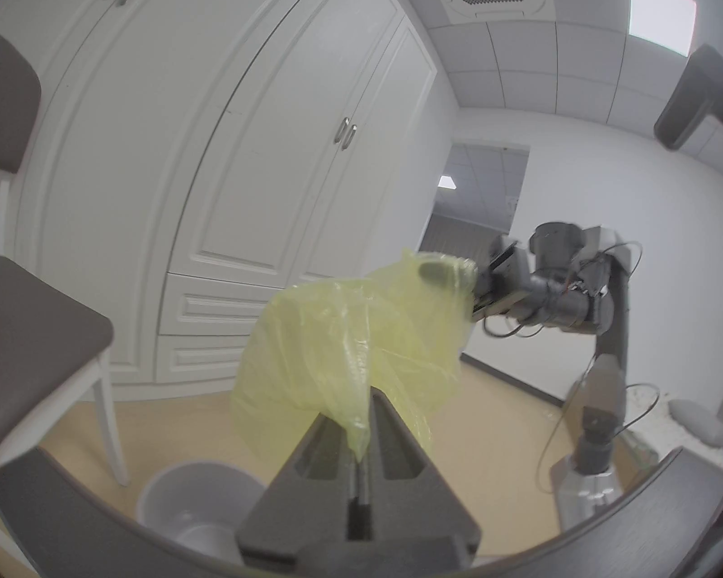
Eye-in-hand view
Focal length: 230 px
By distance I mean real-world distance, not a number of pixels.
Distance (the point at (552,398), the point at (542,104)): 2977 mm
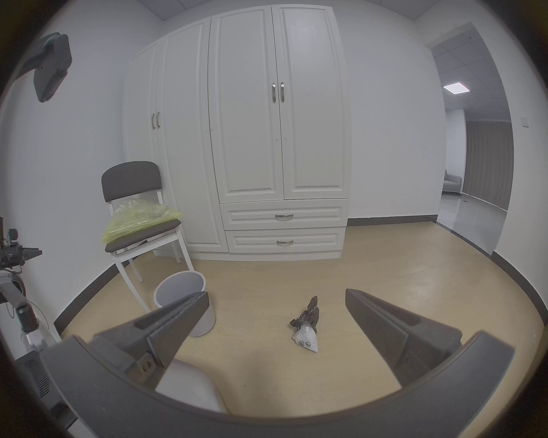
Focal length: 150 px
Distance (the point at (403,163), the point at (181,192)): 2017 mm
